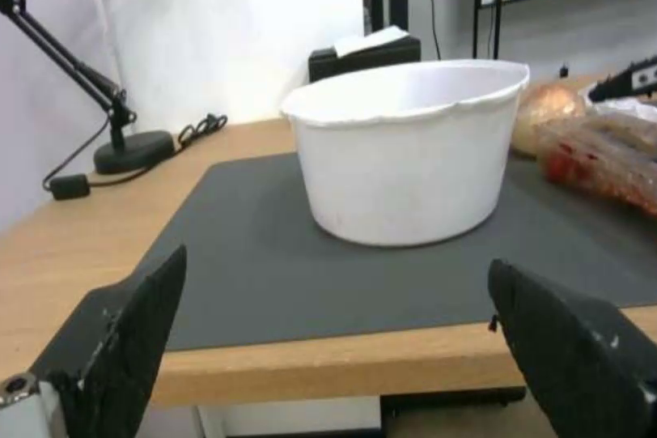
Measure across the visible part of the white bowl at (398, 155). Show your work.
Actual span ≈ 18.4 cm
Opposite edges: (302, 172), (510, 137)
Span in the image = √((510 - 302)² + (172 - 137)²) = 211 px
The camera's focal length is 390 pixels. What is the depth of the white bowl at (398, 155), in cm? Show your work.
Distance = focal length × actual span / span in the image = 390 × 18.4 / 211 = 34.0 cm
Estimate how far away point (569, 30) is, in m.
2.788
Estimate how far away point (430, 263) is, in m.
0.342
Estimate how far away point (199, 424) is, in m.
1.198
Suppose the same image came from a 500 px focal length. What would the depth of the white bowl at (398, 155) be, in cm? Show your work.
Distance = focal length × actual span / span in the image = 500 × 18.4 / 211 = 43.6 cm
